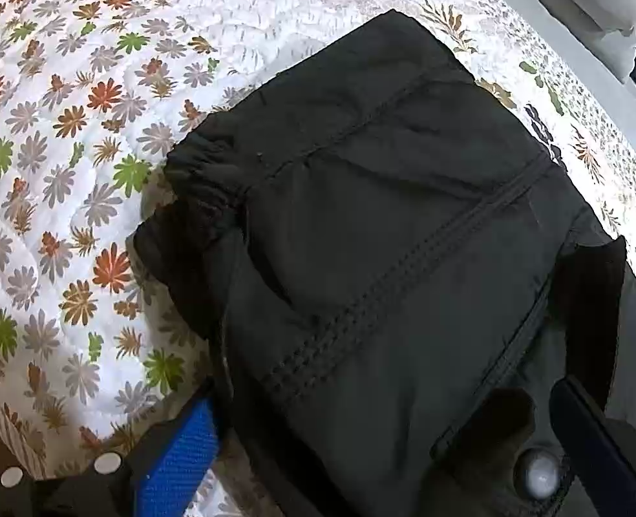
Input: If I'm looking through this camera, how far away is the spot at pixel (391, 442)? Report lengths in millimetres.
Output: The depth is 86 mm.
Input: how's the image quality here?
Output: Bright, but a bit soft
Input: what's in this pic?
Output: A dark garment with stitched seams lies on a quilted bedspread printed with flowers and leaves, with parts of a gripper at the bottom edge.
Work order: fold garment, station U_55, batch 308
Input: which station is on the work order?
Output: The work order lists station U_55.
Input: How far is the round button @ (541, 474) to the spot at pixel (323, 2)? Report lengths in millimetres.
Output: ~271 mm
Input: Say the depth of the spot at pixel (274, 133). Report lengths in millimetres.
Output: Roughly 105 mm.
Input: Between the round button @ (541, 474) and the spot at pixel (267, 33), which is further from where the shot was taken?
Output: The more distant is the spot at pixel (267, 33).
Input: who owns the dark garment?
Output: The photo can't tell me who owns it.
